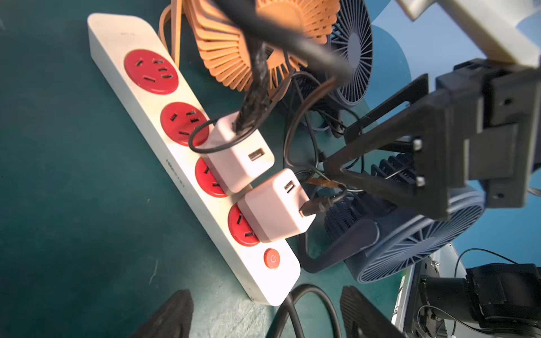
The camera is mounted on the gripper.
### Which direction, right or left, gets the white power strip at (119, 34) over to the orange desk fan at (308, 17)?
right

### Assess: does a 110 mm forward motion of the gripper take the fingertips past the orange desk fan at (308, 17)?
no

### So if the arm pushes the gripper 76 mm forward, do the fingertips end up past the white power strip at (119, 34) or not?
no

